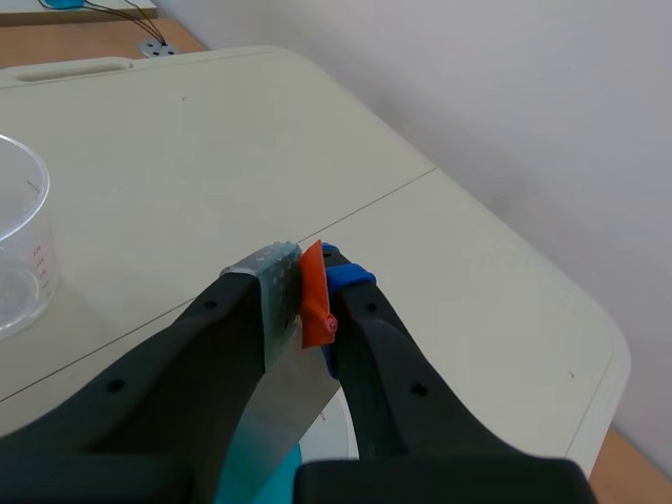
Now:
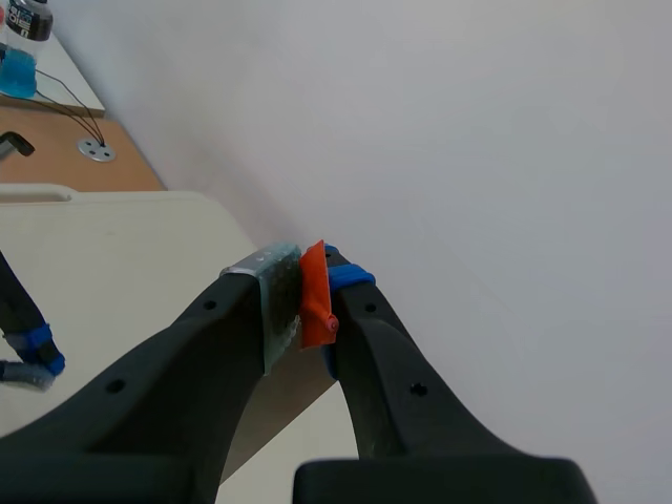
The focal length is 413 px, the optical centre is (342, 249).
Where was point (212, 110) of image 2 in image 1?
out of view
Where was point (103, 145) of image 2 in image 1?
[164, 44]
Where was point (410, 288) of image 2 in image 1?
[560, 105]
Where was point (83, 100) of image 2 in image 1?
[135, 3]
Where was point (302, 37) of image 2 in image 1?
out of view
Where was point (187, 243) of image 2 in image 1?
[273, 98]
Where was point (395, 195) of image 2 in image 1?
out of view
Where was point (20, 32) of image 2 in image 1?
out of view
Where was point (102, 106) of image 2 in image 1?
[153, 5]
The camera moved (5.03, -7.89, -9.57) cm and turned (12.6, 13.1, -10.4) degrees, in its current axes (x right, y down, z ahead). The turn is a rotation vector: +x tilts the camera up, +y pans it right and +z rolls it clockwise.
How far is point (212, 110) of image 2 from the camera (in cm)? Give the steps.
In image 1: out of view, so can't triangulate
Depth ≈ 80.8 cm
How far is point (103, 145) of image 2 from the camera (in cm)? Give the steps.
In image 1: (164, 44)
Lens distortion: small
Corrected for the turn = (164, 44) rotated by (-12.6, -13.1, 10.4) degrees = (97, 93)
Disparity in y = 93 − 145 = -52 px
Pixels from centre = 93 − 249 = -156 px
Depth = (focal length × move down − pixels from centre × move ahead) ÷ disparity = (413 × (-7.89) − (-156) × (-9.57)) ÷ (-52) = (-3258.57 − 1492.92) ÷ (-52) = -4751.49 ÷ (-52) = 91.4 cm
